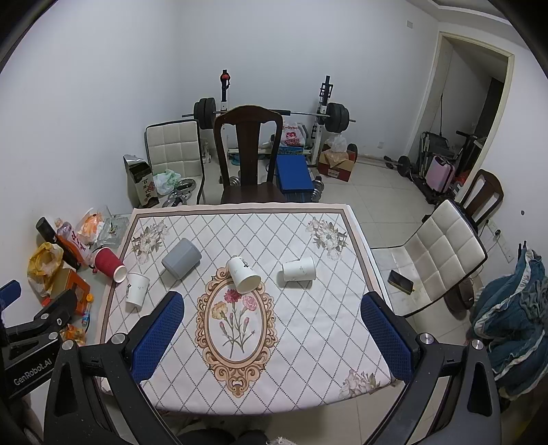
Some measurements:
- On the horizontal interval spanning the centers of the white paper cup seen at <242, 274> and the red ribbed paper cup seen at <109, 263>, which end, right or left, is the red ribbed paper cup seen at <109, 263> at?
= left
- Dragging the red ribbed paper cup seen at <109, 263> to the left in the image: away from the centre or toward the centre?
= away from the centre
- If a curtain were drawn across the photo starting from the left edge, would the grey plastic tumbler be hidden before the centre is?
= yes
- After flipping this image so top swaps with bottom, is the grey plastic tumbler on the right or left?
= left
